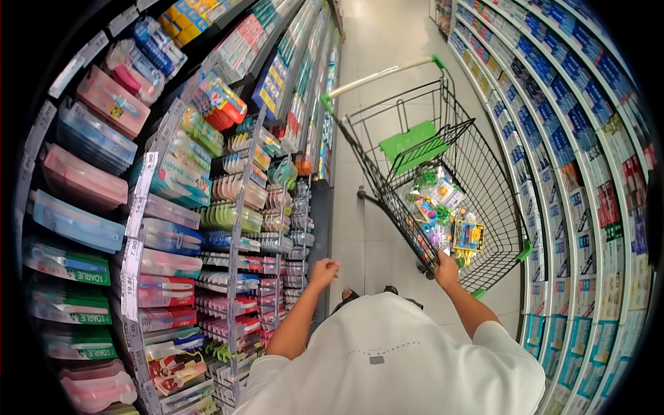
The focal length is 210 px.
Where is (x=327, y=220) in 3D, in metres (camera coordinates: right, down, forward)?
(-0.084, 0.026, 1.413)

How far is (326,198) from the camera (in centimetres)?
142.4

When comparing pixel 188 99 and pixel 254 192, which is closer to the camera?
pixel 188 99

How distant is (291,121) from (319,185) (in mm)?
573

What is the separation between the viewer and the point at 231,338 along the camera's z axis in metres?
0.46

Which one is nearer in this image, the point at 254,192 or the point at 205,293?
the point at 254,192

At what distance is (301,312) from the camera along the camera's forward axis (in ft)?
1.48

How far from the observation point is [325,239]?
1.36 m

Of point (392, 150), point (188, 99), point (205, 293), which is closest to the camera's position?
point (188, 99)

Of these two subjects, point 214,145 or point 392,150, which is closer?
point 214,145

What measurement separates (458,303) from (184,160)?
779 mm

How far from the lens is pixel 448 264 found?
547mm

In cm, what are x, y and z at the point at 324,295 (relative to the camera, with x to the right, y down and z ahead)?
(-9.7, 48.4, 124.0)

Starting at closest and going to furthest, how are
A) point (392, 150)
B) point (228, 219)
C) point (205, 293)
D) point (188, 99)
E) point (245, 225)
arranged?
point (188, 99)
point (228, 219)
point (245, 225)
point (392, 150)
point (205, 293)

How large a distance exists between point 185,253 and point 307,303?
13.59 inches

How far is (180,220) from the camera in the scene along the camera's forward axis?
43.6 centimetres

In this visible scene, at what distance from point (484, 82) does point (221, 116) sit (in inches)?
88.11

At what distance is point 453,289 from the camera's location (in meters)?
0.49

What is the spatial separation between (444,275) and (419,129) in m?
0.60

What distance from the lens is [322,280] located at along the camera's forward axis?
0.56 m

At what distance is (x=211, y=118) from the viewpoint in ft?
1.68

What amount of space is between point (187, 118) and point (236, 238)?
0.36 meters

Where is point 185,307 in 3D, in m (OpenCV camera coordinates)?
(-0.433, 0.252, 0.434)
